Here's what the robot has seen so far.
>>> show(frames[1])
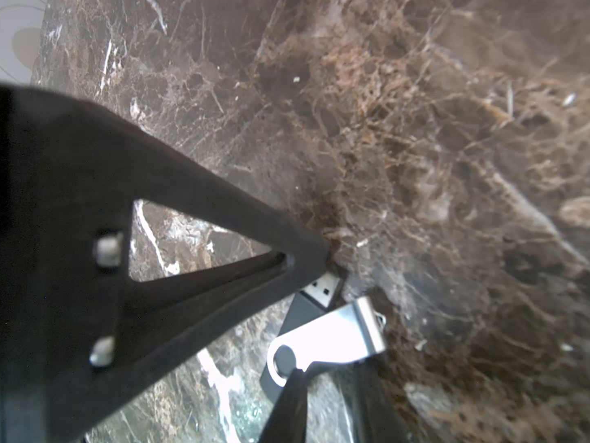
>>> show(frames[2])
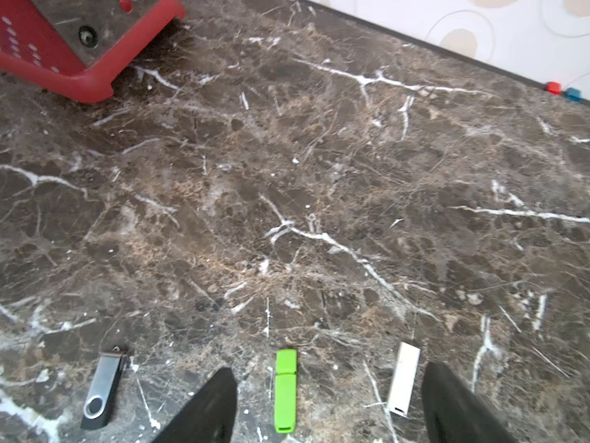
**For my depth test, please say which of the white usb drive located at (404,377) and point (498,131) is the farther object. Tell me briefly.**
Point (498,131), it's more distant.

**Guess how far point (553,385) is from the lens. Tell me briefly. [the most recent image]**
Estimated at 23.4 centimeters.

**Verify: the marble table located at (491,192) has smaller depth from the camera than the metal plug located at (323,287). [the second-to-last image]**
yes

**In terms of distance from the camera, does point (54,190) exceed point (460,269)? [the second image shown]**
yes

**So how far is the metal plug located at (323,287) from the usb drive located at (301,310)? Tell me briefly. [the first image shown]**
It's about 1.4 centimeters.

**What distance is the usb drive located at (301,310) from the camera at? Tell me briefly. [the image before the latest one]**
Looks like 11.2 centimeters.

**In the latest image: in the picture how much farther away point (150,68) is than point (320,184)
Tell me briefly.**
6.5 centimeters behind.

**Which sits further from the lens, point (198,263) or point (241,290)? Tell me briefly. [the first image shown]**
That's point (198,263).

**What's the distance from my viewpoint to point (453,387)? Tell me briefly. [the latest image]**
The camera is 7.3 centimeters from point (453,387).

